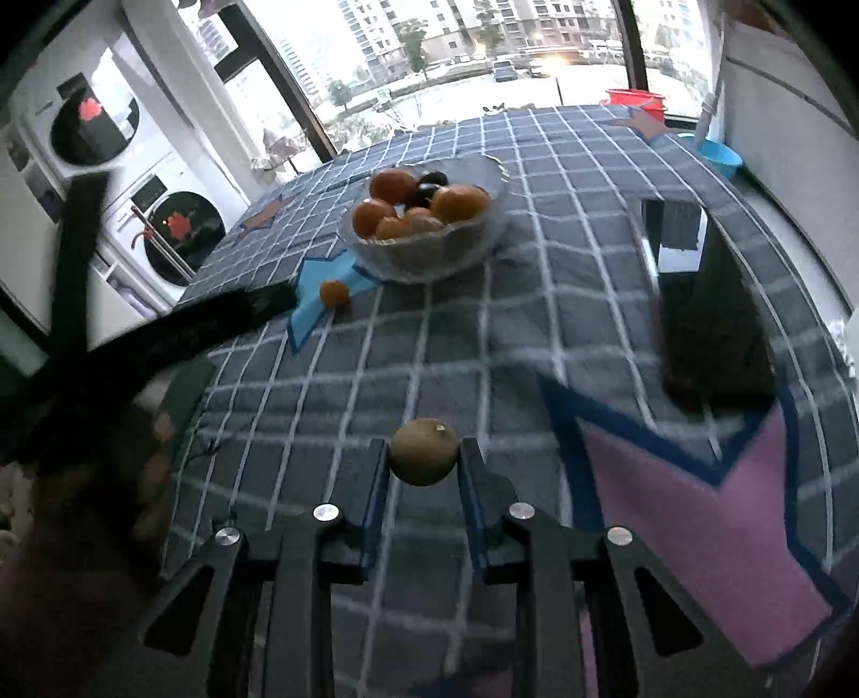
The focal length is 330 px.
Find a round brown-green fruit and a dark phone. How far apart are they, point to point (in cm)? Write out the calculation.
Round brown-green fruit: at (422, 451), depth ≈ 10.4 cm
Dark phone: at (705, 347), depth ≈ 11.9 cm
Offset across the image ≈ 14.6 cm
Depth offset = 11.9 - 10.4 = 1.5 cm
Straight-line distance = sqrt(offset across the image^2 + depth offset^2) = sqrt(14.6^2 + 1.5^2) = 14.7 cm
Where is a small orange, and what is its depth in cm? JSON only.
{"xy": [368, 211], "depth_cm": 21.4}
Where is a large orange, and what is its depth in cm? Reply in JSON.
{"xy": [457, 202], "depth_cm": 17.6}
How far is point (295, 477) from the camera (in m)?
0.173
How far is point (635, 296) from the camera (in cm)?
15.7
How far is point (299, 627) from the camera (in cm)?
4.0
